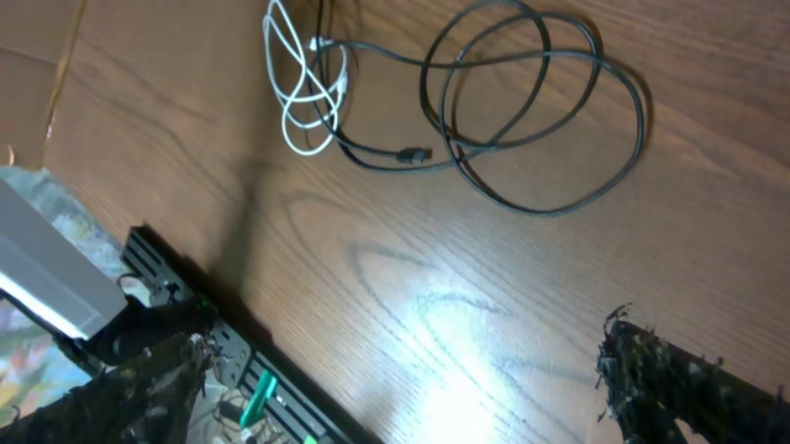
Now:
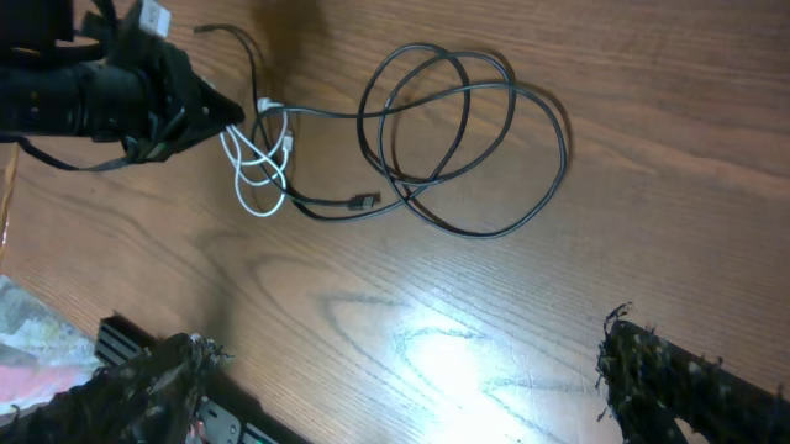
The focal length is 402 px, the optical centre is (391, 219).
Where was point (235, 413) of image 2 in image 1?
[246, 339]
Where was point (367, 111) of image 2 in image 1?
[434, 61]
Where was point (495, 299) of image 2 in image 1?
[530, 278]
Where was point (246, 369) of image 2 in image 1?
[263, 300]
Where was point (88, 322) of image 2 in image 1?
[118, 227]
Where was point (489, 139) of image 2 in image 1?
[559, 113]
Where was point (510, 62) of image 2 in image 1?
[601, 33]
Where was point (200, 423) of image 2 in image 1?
[212, 342]
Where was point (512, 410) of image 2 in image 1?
[524, 390]
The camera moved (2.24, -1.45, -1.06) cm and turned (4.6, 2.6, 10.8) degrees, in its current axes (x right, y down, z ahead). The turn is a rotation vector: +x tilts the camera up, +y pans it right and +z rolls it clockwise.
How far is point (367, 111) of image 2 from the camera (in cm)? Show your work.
Match in image 1: (434, 61)
Lens distortion: small
Corrected for the turn = (434, 61) rotated by (-4.6, -2.6, -10.8) degrees = (388, 94)
Parallax in x = 388 - 367 = 21 px
Pixels from centre = 388 - 391 = -3 px
Depth = (focal length * move right - pixels from centre * move ahead) / parallax = (402 * 2.24 - (-3) * (-1.06)) / 21 = (900.48 - 3.18) / 21 = 897.3 / 21 = 42.7 cm
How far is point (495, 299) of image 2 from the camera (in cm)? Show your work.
Match in image 1: (530, 278)
Lens distortion: small
Corrected for the turn = (530, 278) rotated by (-4.6, -2.6, -10.8) degrees = (523, 285)
Parallax in x = 523 - 495 = 28 px
Pixels from centre = 523 - 391 = 132 px
Depth = (focal length * move right - pixels from centre * move ahead) / parallax = (402 * 2.24 - 132 * (-1.06)) / 28 = (900.48 - (-139.92)) / 28 = 1040.4 / 28 = 37.2 cm
